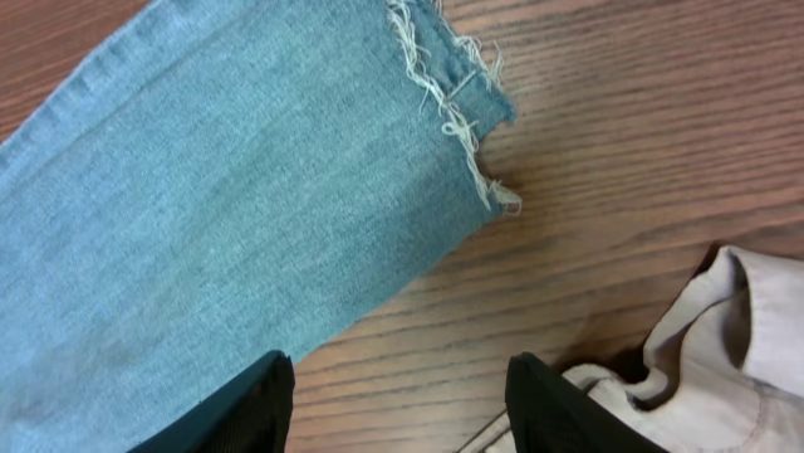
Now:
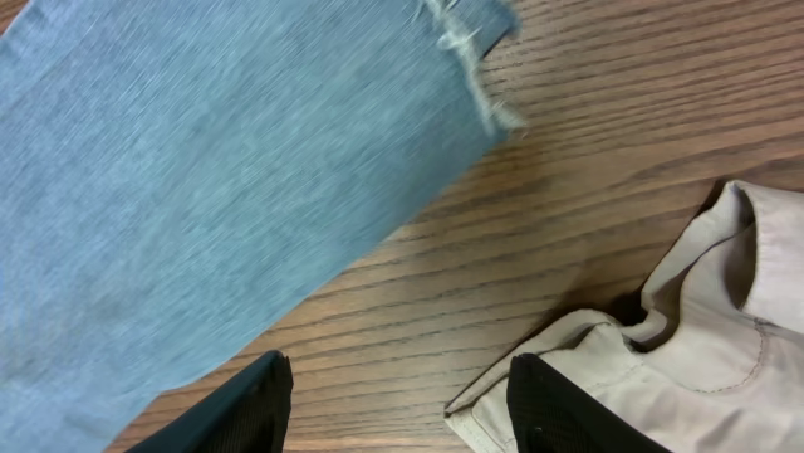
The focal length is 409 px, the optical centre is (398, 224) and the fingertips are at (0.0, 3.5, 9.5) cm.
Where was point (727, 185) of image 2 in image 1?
[722, 250]
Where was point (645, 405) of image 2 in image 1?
out of view
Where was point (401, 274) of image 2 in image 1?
[412, 324]
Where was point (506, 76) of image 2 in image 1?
[513, 143]
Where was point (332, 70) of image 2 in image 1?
[343, 145]
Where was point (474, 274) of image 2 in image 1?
[482, 326]
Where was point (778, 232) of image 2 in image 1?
[771, 297]
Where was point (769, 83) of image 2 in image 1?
[756, 157]
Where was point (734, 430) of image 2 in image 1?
out of view
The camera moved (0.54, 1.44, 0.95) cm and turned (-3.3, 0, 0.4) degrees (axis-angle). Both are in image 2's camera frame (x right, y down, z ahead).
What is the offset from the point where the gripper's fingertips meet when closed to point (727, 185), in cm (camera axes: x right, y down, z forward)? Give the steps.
Same point in image 1: (722, 250)
Lens distortion: small
With the camera's turn undone = (722, 250) rotated by (3.3, 0, -0.4) degrees = (721, 224)
Parallax in y = 224 - 185 = 39 px
Pixels from centre = 224 - 224 = 0 px
Depth = (focal length * move down - pixels from centre * move ahead) / parallax = (409 * 1.44 - 0 * 0.95) / 39 = (588.96 - 0) / 39 = 588.96 / 39 = 15.1 cm
Right of the camera ≈ 12.3 cm
Down from the camera ≈ -1.5 cm
Offset = (right, down, depth) - fingertips = (12.3, -1.5, 15.1) - (0.0, 3.5, 9.5) = (12.3, -5.0, 5.6) cm
Between the fingers? no
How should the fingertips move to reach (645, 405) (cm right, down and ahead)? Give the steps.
Same point in image 1: out of view, so can't triangulate
Estimated depth ≈ 17.2 cm
Right of the camera = (x - centre x) * depth / focal length = (645 - 398) * 17.2 / 409 = 10.4 cm
Down from the camera = (y - centre y) * depth / focal length = (405 - 224) * 17.2 / 409 = 7.6 cm
Offset = (right, down, depth) - fingertips = (10.4, 7.6, 17.2) - (0.0, 3.5, 9.5) = (10.4, 4.1, 7.7) cm
Between the fingers? no
